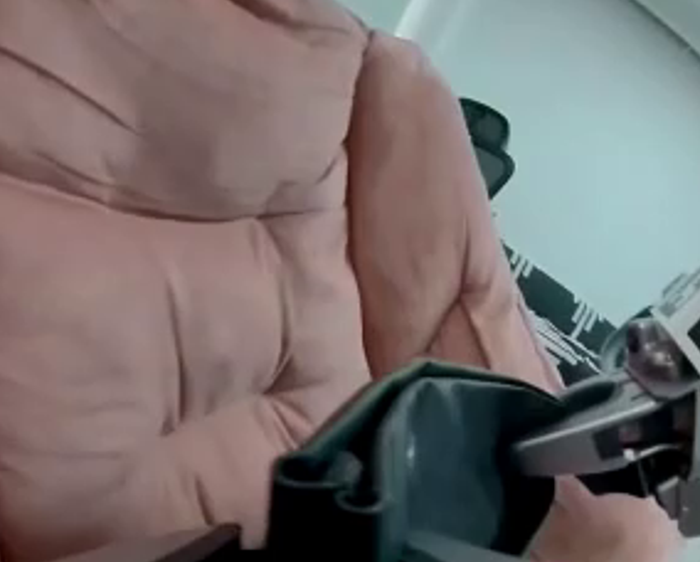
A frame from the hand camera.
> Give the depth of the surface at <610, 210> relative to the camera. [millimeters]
2542 mm.
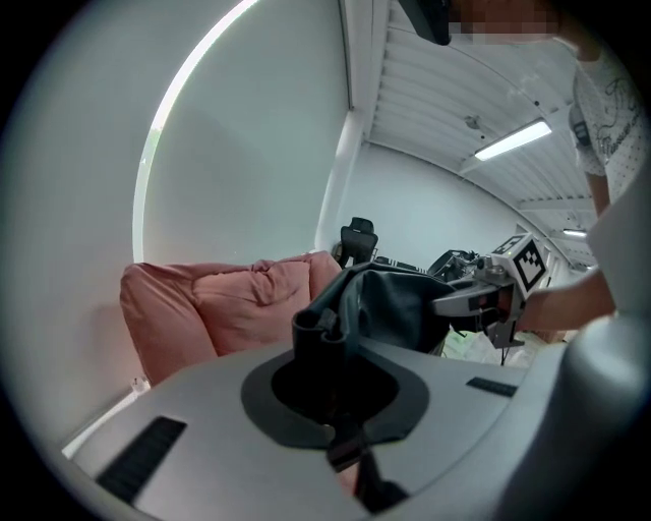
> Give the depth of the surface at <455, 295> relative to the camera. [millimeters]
158 mm.
